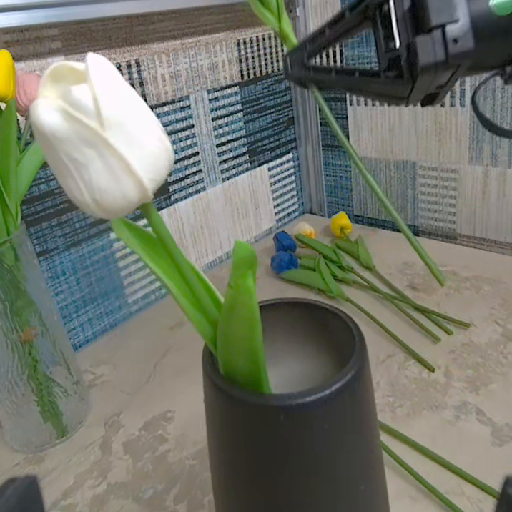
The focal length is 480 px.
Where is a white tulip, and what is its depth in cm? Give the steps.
Position in the image: (97, 130)
Endpoints: (48, 165), (147, 105)
Size in pixels = sqrt((147 - 48)^2 + (165 - 105)^2) = 116 px
Actual size: about 3.2 cm
Distance from the camera = focal length * actual size / size in pixels = 480 * 3.2 / 116 = 13.2 cm
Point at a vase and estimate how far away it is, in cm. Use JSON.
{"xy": [21, 345], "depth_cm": 44.3}
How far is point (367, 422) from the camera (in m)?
0.20
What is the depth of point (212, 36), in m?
0.74
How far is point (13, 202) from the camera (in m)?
0.44
